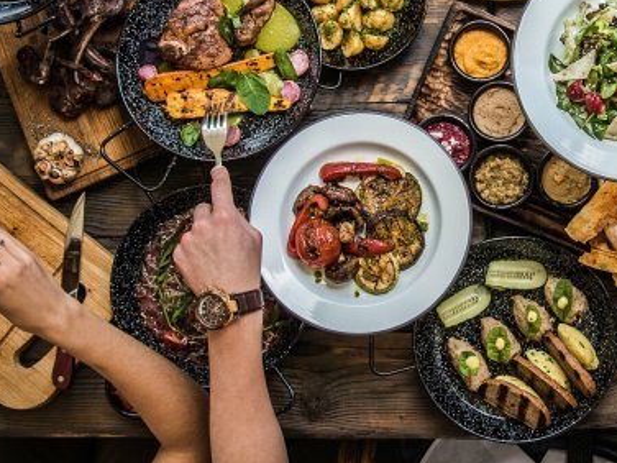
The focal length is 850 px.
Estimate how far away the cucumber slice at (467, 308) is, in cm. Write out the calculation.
Edge pixels: (438, 318), (490, 291)
Physical span: about 16.8 cm
Span in pixels = sqrt((490 - 438)^2 + (318 - 291)^2) = 59 px
Depth = focal length * physical span / span in pixels = 850 * 16.8 / 59 = 242.0 cm
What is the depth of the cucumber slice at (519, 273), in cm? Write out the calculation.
Edge pixels: (485, 275), (547, 275)
Physical span: about 17.8 cm
Span in pixels = 547 - 485 = 62 px
Depth = focal length * physical span / span in pixels = 850 * 17.8 / 62 = 244.0 cm
